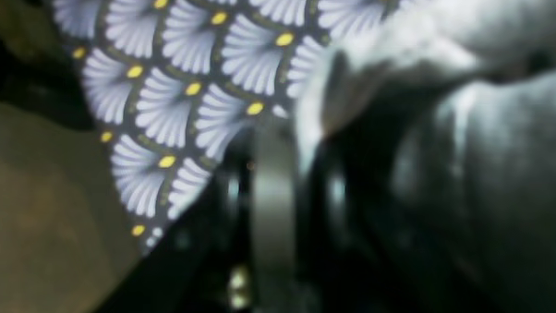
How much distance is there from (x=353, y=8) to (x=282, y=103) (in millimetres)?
39

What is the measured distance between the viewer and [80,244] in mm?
988

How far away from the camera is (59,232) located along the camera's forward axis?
3.289 feet

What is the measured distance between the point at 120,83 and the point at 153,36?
0.84 inches

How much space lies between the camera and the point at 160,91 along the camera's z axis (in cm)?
18.9

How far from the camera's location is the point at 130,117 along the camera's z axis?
191 millimetres

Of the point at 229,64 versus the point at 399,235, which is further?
the point at 229,64

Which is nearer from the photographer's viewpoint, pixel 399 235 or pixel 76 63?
pixel 399 235

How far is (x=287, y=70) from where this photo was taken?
0.18 m

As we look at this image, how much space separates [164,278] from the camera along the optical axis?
73mm

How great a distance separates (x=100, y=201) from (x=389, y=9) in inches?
35.84

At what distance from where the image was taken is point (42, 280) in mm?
1001

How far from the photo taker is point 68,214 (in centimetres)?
100.1

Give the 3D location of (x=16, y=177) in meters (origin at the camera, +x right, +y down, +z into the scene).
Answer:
(-0.526, 0.045, 1.041)

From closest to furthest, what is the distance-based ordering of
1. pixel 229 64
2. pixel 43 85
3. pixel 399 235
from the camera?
pixel 399 235 < pixel 229 64 < pixel 43 85

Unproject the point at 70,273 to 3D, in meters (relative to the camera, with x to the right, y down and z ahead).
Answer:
(-0.403, 0.230, 0.987)

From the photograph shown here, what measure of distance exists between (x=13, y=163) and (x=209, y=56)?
1.00 metres

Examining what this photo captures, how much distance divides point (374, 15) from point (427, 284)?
12.1 centimetres

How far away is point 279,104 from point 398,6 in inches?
1.99

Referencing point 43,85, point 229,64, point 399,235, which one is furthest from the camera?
point 43,85

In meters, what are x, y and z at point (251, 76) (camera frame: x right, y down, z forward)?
(-0.009, -0.027, 0.180)

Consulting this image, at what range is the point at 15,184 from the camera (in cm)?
104.0
